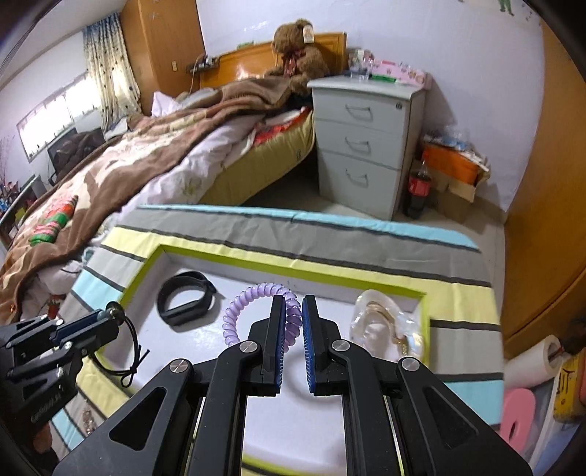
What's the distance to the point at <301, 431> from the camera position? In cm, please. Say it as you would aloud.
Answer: twelve centimetres
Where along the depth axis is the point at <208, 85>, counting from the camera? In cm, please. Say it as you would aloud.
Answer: one hundred fifty-six centimetres
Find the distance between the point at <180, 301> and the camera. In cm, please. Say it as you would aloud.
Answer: twenty-one centimetres
